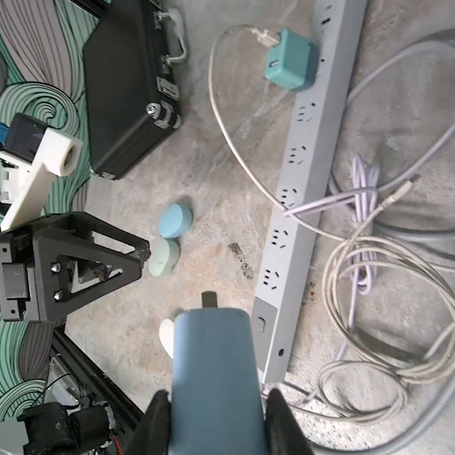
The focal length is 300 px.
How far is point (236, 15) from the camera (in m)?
0.445
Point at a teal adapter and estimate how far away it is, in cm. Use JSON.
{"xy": [293, 58], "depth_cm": 29.8}
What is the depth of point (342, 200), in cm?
31.3
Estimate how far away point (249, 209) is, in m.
0.392
